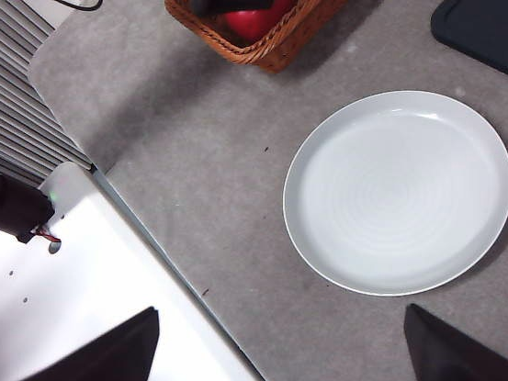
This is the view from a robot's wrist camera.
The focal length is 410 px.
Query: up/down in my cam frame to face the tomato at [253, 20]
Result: Move the hand up.
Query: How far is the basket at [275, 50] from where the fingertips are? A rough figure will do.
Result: About 36 cm straight-line.
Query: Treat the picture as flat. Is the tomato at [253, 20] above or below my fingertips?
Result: In the picture, the tomato at [253, 20] is above the fingertips.
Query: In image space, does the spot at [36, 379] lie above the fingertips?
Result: No.
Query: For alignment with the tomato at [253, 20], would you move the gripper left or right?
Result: Pretty sure it's left.
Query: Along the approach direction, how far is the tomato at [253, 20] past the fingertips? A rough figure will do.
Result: Approximately 38 cm.
